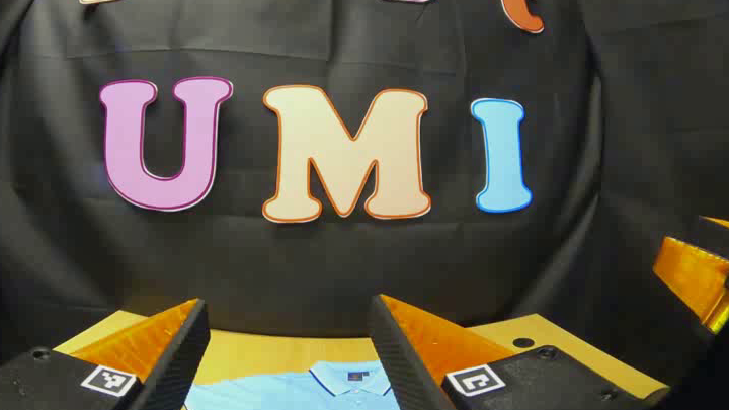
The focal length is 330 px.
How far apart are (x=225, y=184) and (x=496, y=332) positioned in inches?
27.70

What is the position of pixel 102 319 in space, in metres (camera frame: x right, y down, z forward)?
(-0.582, 0.344, 0.535)

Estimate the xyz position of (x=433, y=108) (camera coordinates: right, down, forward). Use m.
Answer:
(0.155, -0.225, 0.654)

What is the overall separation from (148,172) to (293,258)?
0.351 m

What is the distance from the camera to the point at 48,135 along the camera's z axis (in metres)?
0.460

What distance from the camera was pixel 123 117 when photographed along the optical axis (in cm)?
50.2

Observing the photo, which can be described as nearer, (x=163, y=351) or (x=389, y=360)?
(x=163, y=351)

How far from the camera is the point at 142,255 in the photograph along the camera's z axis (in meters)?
0.549

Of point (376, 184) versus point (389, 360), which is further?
point (376, 184)

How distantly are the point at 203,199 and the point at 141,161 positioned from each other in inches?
6.32

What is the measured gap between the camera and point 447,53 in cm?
66.3

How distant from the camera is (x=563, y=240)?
744mm

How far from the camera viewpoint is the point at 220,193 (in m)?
0.569

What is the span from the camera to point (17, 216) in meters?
0.444

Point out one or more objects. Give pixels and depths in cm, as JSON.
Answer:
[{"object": "wooden table", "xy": [273, 352], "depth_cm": 56.6}]

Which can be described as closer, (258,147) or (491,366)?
(491,366)

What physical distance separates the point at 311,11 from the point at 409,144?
411 mm

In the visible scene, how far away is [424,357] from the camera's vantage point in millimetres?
103
